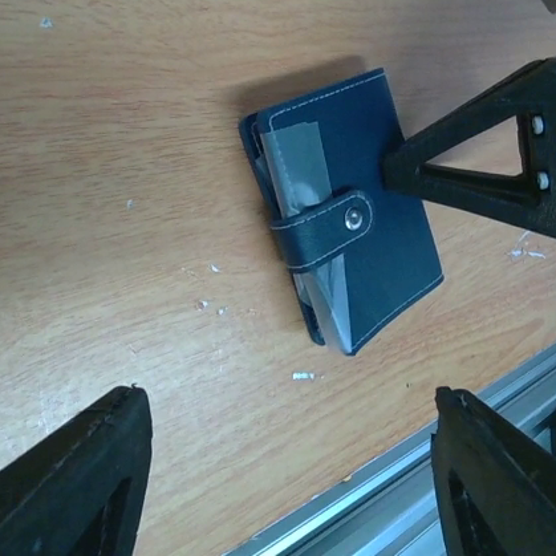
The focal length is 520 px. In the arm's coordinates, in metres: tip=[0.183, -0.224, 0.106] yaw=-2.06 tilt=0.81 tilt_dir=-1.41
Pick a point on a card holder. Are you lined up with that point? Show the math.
Card holder: at (354, 240)
Going straight down, the gripper lands at: (102, 333)
Error right in the image ≈ 0.094 m
Error up in the image ≈ 0.031 m
Image right, in the arm's axes = (cos(yaw), sin(yaw)) = (cos(-2.06), sin(-2.06)) = (-0.470, -0.883)
Image up, in the arm's axes = (-sin(yaw), cos(yaw)) = (0.883, -0.470)
Move = error right × image right + error up × image up = 0.094 × (-0.470, -0.883) + 0.031 × (0.883, -0.470) = (-0.017, -0.098) m
Target = tip + move = (0.183, -0.224) + (-0.017, -0.098) = (0.166, -0.322) m
Distance to move = √((-0.017)² + (-0.098)²) = 0.099 m
Lined up (within 0.02 m)? 0.099 ≥ 0.02, so no
